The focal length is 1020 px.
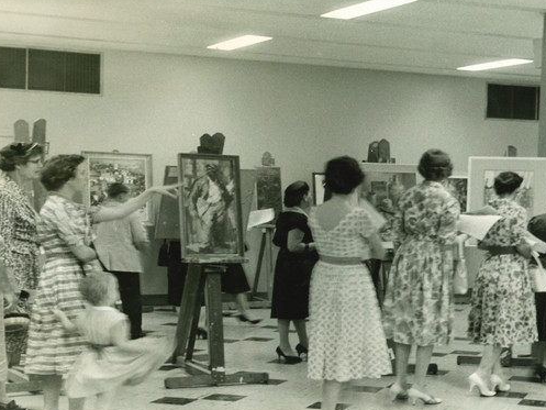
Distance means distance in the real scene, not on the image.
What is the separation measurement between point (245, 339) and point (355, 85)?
17.7 feet

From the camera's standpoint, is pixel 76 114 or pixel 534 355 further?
pixel 76 114

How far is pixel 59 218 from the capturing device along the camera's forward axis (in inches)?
215

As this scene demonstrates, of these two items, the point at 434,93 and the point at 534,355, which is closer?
the point at 534,355

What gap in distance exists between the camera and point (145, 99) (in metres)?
12.8

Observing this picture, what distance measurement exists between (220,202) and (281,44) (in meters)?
4.48

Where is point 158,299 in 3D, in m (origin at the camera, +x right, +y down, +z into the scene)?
(-1.45, 1.20, 12.91)

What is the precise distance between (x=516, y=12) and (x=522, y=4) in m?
0.45

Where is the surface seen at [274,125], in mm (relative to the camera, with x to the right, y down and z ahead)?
(15, -1060, 13634)

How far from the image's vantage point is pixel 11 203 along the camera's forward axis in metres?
6.57

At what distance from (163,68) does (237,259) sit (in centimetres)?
570

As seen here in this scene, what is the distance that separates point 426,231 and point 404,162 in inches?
312

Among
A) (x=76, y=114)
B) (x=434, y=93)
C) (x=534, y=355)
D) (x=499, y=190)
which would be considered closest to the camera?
(x=499, y=190)

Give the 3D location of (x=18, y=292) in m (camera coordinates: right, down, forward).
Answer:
(-1.65, 0.57, 6.61)

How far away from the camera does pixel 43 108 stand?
12068 mm

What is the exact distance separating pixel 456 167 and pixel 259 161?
3.12 metres

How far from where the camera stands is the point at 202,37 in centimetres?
1139

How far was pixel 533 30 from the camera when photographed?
1029 cm

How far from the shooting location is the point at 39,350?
17.7ft

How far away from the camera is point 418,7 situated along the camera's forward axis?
30.0 ft

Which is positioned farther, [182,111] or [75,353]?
[182,111]

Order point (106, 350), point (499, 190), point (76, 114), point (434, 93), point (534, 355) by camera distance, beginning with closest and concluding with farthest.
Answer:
point (106, 350) → point (499, 190) → point (534, 355) → point (76, 114) → point (434, 93)

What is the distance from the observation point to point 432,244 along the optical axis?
22.3 ft
